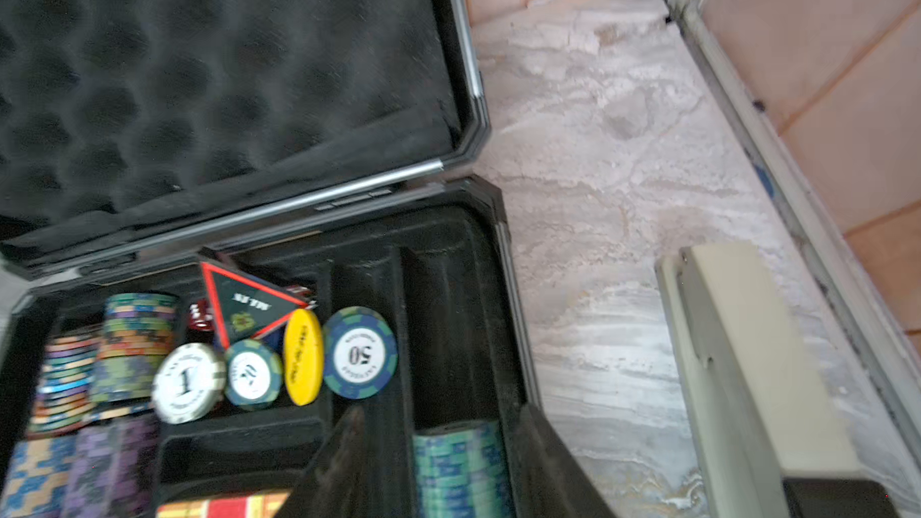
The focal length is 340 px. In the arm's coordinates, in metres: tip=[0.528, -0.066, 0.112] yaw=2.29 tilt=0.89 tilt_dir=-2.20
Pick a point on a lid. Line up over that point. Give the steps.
Lid: at (209, 75)
Spot straight below the gripper: (481, 411)
Gap right in the image ≈ -0.135 m
Gap up in the image ≈ 0.153 m
Image right, in the arm's axes = (cos(yaw), sin(yaw)) = (cos(2.29), sin(2.29)) = (-0.659, 0.752)
Image up, in the arm's axes = (-sin(yaw), cos(yaw)) = (-0.752, -0.659)
Move = gap right · image right + gap up · image up = -0.135 · (-0.659, 0.752) + 0.153 · (-0.752, -0.659) = (-0.026, -0.202) m
Target = tip + move = (0.528, -0.066) + (-0.026, -0.202) = (0.502, -0.268) m
Length of the move = √((-0.026)² + (-0.202)²) = 0.204 m
Lined up to begin with (within 0.02 m)? 0.204 ≥ 0.02, so no
